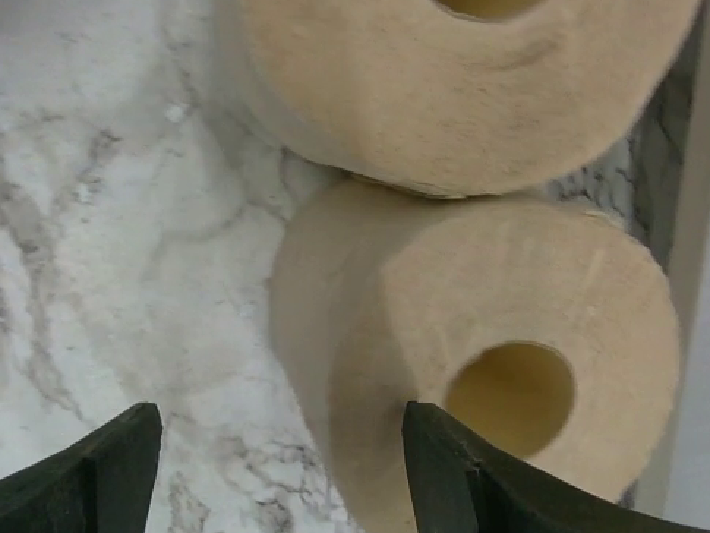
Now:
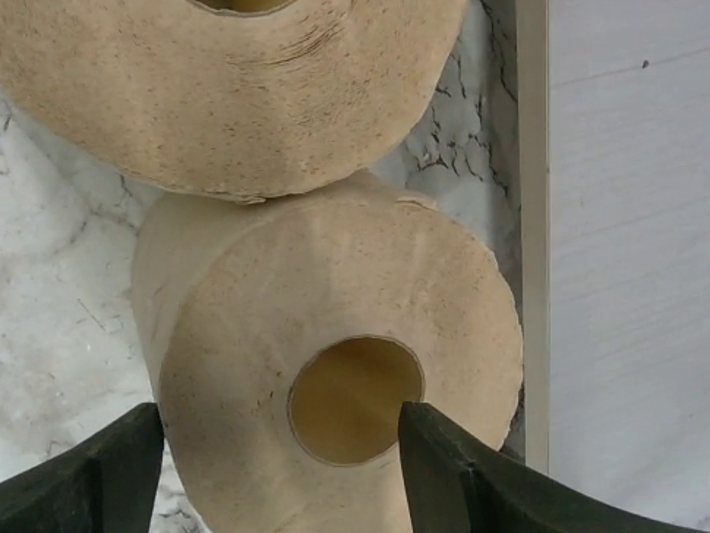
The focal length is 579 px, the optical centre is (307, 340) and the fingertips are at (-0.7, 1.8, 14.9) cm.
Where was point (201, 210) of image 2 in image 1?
[382, 204]
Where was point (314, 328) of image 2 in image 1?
[483, 327]
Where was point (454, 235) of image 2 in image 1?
[632, 254]
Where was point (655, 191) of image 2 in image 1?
out of view
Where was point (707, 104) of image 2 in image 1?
out of view
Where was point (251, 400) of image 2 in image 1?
[411, 389]
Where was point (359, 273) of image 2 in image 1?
[535, 279]
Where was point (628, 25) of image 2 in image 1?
out of view
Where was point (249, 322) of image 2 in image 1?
[426, 312]
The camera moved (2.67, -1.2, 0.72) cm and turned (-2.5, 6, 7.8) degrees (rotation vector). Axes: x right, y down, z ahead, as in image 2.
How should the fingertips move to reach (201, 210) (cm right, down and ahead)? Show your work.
Match in image 1: (382, 204)
Lens distortion: small
With the camera's turn undone = (382, 204) rotated by (2.5, -6, -7.8) degrees = (301, 173)
Parallax in x = 301 - 201 = 100 px
Pixels from centre = 301 - 307 = -6 px
Depth = (focal length · move right - pixels from centre · move ahead) / parallax = (579 · 2.67 - (-6) · 0.72) / 100 = (1545.93 - (-4.32)) / 100 = 1550.25 / 100 = 15.5 cm
Right of the camera = (x - centre x) · depth / focal length = (201 - 307) · 15.5 / 579 = -2.8 cm
Down from the camera = (y - centre y) · depth / focal length = (210 - 340) · 15.5 / 579 = -3.5 cm
Offset = (right, down, depth) - fingertips = (-2.8, -3.5, 15.5) - (-0.7, 1.8, 14.9) = (-2.1, -5.3, 0.6) cm
Is that point where the fingertips would close? no
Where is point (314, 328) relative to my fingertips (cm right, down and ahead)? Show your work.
Match in image 1: (483, 327)
Lens distortion: small
With the camera's turn undone = (483, 327) rotated by (2.5, -6, -7.8) degrees = (414, 283)
Parallax in x = 414 - 314 = 100 px
Pixels from centre = 414 - 307 = 107 px
Depth = (focal length · move right - pixels from centre · move ahead) / parallax = (579 · 2.67 - 107 · 0.72) / 100 = (1545.93 - 77.04) / 100 = 1468.89 / 100 = 14.7 cm
Right of the camera = (x - centre x) · depth / focal length = (314 - 307) · 14.7 / 579 = 0.2 cm
Down from the camera = (y - centre y) · depth / focal length = (328 - 340) · 14.7 / 579 = -0.3 cm
Offset = (right, down, depth) - fingertips = (0.2, -0.3, 14.7) - (-0.7, 1.8, 14.9) = (0.9, -2.1, -0.2) cm
Is that point where the fingertips would close? maybe
